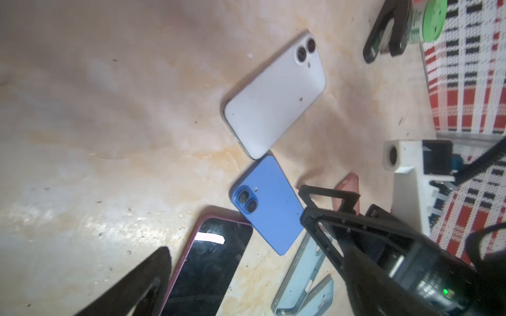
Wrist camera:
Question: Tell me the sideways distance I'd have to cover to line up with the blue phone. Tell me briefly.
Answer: Should be 0.009 m right.

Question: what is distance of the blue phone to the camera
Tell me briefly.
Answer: Somewhere near 0.221 m.

